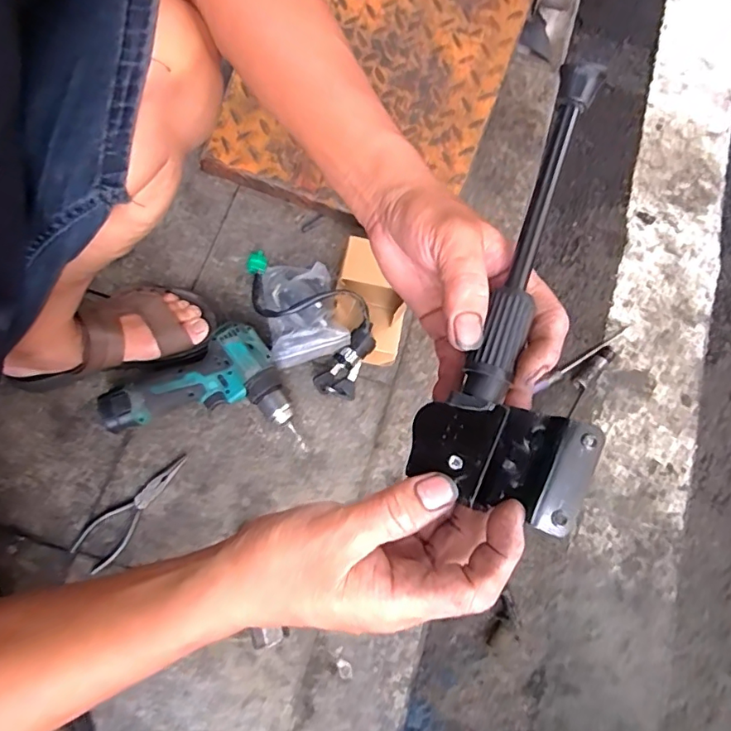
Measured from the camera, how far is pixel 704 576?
2.306 feet

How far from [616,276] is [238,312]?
1.895 ft

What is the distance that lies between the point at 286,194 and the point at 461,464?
57.8 cm

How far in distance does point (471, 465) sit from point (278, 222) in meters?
0.570

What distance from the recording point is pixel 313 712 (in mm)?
602

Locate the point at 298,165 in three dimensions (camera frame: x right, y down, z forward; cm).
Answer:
(-9.5, -28.4, 72.2)

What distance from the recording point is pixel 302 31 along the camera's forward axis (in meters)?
0.326

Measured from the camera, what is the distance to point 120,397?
61.5 cm

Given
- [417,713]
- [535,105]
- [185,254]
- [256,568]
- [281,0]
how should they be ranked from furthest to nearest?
[535,105] > [185,254] > [417,713] > [281,0] > [256,568]

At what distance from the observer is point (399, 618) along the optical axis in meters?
0.245

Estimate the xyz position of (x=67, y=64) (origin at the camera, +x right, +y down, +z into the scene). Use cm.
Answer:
(-18.3, -18.5, 31.0)

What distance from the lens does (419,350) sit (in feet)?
2.332

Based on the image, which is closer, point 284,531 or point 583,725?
point 284,531

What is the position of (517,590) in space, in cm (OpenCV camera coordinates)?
(20.0, 29.4, 69.7)

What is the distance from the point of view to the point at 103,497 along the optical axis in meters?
0.638

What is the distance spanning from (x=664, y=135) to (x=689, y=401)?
45.9 cm

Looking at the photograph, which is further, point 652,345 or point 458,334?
point 652,345

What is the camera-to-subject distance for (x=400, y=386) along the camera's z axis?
70.0cm

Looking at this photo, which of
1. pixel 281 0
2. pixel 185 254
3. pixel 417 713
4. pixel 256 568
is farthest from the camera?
pixel 185 254

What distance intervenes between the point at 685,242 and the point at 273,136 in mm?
666

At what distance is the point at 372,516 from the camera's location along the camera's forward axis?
0.824 ft

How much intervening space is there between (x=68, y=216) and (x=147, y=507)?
1.282 ft

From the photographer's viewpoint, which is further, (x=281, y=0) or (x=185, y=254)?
(x=185, y=254)
